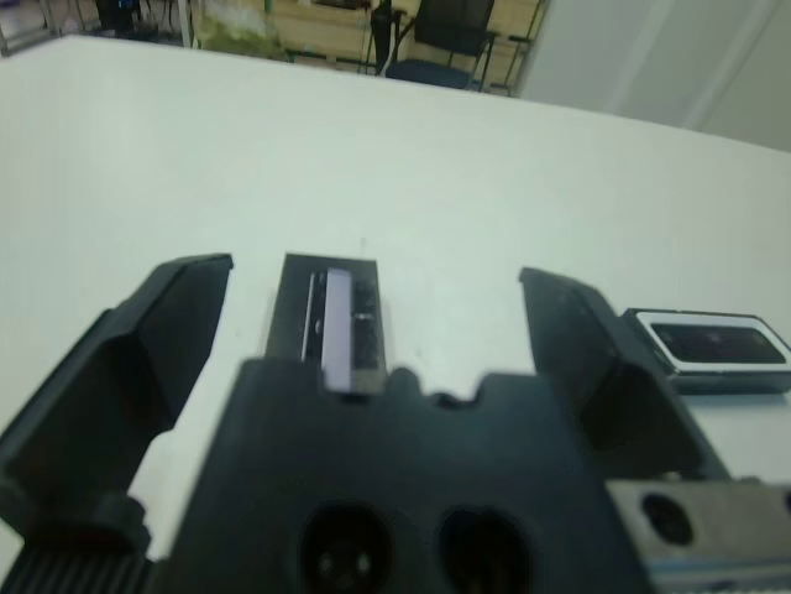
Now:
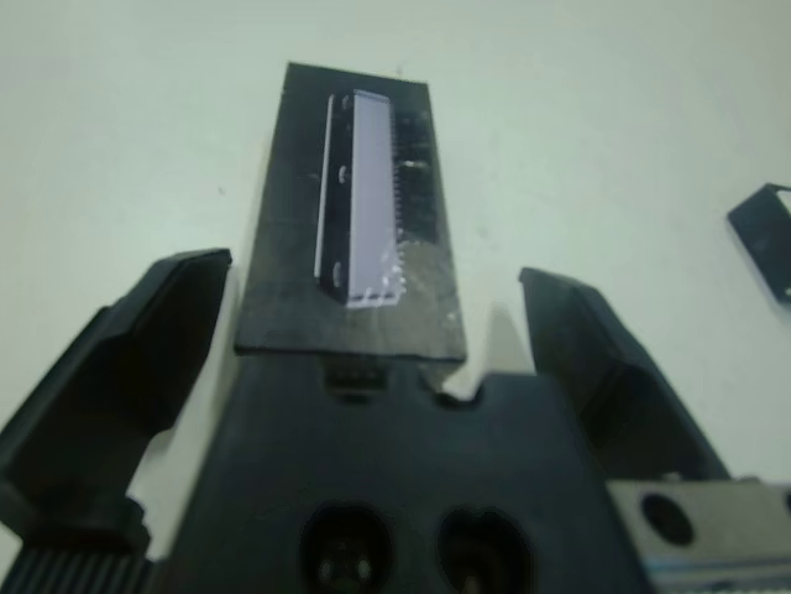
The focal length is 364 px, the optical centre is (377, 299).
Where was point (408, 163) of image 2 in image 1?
[361, 316]
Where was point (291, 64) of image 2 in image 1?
[287, 255]
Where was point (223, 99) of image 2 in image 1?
[241, 273]
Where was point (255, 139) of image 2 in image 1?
[261, 299]
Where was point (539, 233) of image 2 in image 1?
[459, 354]
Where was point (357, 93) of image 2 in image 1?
[330, 271]
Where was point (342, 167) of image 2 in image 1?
[318, 321]
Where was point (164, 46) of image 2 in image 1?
[202, 237]
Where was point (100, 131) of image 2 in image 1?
hidden
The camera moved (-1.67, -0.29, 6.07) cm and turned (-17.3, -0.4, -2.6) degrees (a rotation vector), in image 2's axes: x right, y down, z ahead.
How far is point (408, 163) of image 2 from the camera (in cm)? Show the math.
In image 1: (361, 316)
Lens distortion: small
Corrected for the turn = (361, 316) rotated by (17.3, 0.4, 2.6) degrees = (365, 203)
Disparity in x = 365 − 408 = -43 px
Pixels from centre = 365 − 377 = -12 px
Depth = (focal length × move right − pixels from centre × move ahead) / disparity = (364 × (-1.67) − (-12) × 6.07) / (-43) = (-607.88 − (-72.84)) / (-43) = -535.04 / (-43) = 12.4 cm
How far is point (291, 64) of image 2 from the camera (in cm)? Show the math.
In image 1: (287, 255)
Lens distortion: small
Corrected for the turn = (287, 255) rotated by (17.3, 0.4, 2.6) degrees = (287, 131)
Disparity in y = 131 − 64 = 67 px
Pixels from centre = 131 − 299 = -168 px
Depth = (focal length × move down − pixels from centre × move ahead) / disparity = (364 × (-0.29) − (-168) × 6.07) / 67 = (-105.56 − (-1019.76)) / 67 = 914.2 / 67 = 13.6 cm
